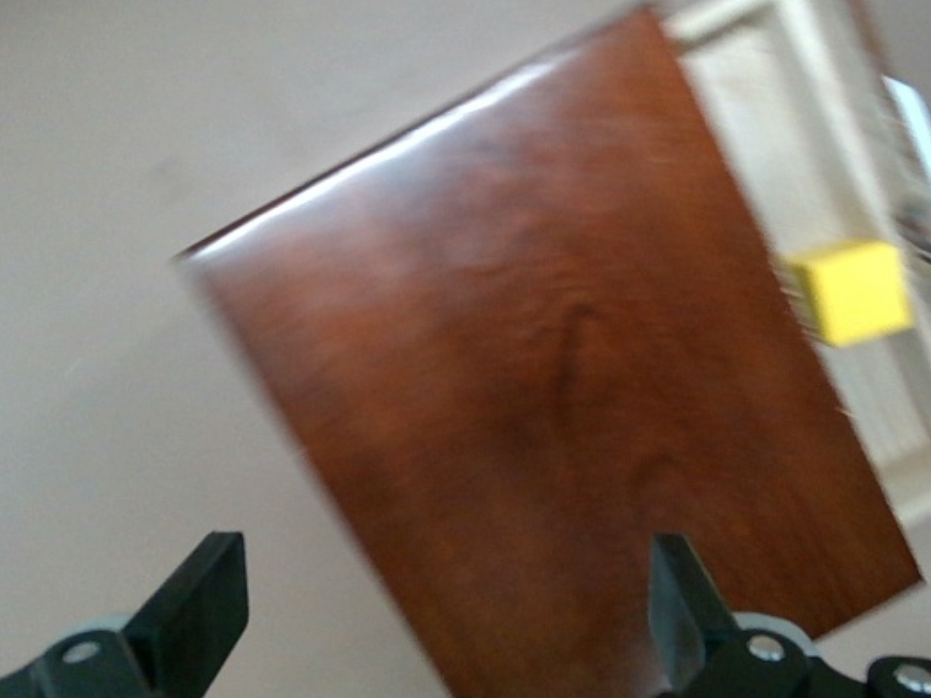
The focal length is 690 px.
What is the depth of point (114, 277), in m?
0.53
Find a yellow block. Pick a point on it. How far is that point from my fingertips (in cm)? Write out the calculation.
Where the fingertips would meet: at (445, 561), depth ≈ 16.4 cm
Yellow block: at (851, 283), depth ≈ 38.9 cm
Forward = object depth - fingertip depth = 38.9 - 16.4 = 22.5 cm
Right of the fingertips ≈ 21.7 cm
Down from the fingertips ≈ -7.2 cm
Total distance = √(forward² + right² + down²) = √(22.5² + 21.7² + (-7.2)²) = 32.1 cm
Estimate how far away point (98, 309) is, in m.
0.53
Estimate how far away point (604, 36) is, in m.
0.32
